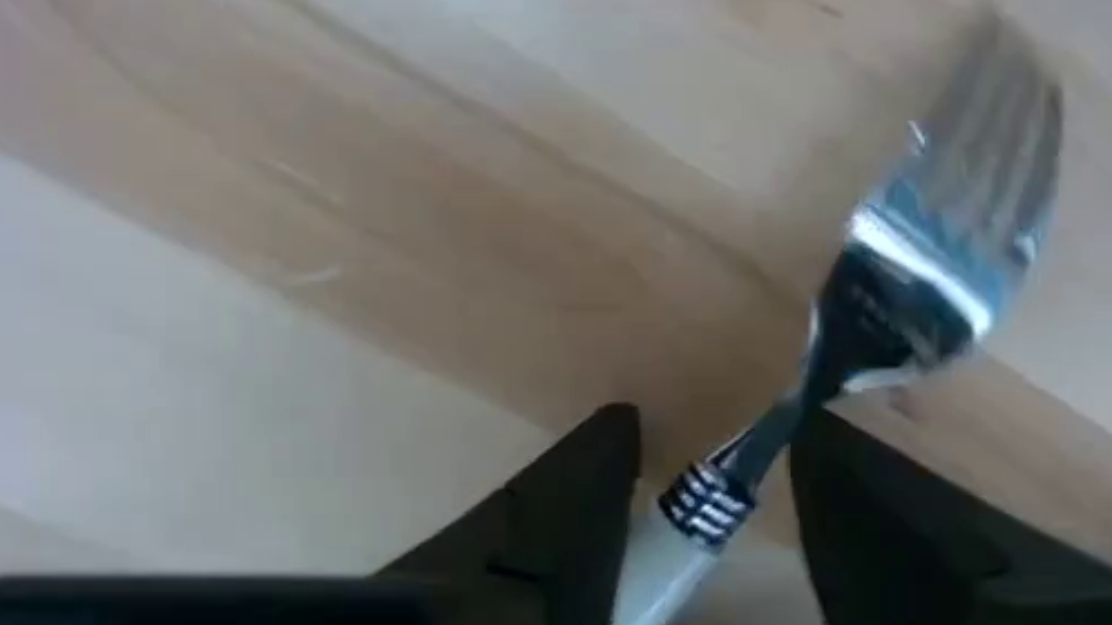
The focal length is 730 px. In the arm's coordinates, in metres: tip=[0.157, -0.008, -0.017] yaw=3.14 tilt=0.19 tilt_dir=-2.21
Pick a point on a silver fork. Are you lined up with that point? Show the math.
Silver fork: pixel (932, 239)
Spot straight below the gripper: (710, 432)
Error right in the image ≈ 0.025 m
Error up in the image ≈ 0.031 m
Image right, in the arm's axes = (cos(yaw), sin(yaw)) = (cos(3.14), sin(3.14)) = (-1.000, 0.002)
Image up, in the arm's axes = (-sin(yaw), cos(yaw)) = (-0.002, -1.000)
Move = error right · image right + error up · image up = 0.025 · (-1.000, 0.002) + 0.031 · (-0.002, -1.000) = (-0.025, -0.031) m
Target = tip + move = (0.157, -0.008) + (-0.025, -0.031) = (0.132, -0.039) m
Distance to move = √((-0.025)² + (-0.031)²) = 0.040 m
Lined up (within 0.02 m)? 0.040 ≥ 0.02, so no
